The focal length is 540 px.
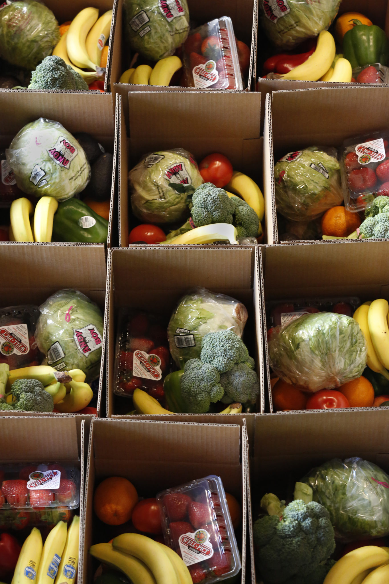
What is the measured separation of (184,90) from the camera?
71.6 inches

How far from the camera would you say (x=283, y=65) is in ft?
6.74

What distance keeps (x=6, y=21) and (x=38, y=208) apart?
79 cm

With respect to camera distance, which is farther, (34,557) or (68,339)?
(68,339)

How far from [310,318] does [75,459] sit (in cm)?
75

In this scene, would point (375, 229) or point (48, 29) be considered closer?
point (375, 229)

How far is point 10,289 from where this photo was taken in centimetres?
167

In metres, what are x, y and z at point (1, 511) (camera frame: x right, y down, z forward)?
(-0.45, 0.51, 1.27)

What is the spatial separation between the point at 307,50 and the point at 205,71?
0.45 metres

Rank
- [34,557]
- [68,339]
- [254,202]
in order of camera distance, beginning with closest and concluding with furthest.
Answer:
[34,557]
[68,339]
[254,202]

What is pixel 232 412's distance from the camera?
4.63 feet

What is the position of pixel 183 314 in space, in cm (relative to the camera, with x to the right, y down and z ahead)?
(-3, 7, 161)

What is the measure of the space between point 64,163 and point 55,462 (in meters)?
0.89

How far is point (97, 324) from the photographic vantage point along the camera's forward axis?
160cm

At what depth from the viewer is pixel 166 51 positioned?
2.03 m

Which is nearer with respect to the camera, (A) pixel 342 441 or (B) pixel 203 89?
(A) pixel 342 441

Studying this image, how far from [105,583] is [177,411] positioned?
1.49 feet

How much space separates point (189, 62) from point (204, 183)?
1.92 ft

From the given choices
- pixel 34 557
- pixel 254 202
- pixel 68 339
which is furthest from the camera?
pixel 254 202

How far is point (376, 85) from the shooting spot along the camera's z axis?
183 cm

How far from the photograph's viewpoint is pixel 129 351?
64.2 inches

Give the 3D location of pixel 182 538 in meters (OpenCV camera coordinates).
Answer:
(-0.03, 0.57, 1.26)

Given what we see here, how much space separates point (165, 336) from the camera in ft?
5.58
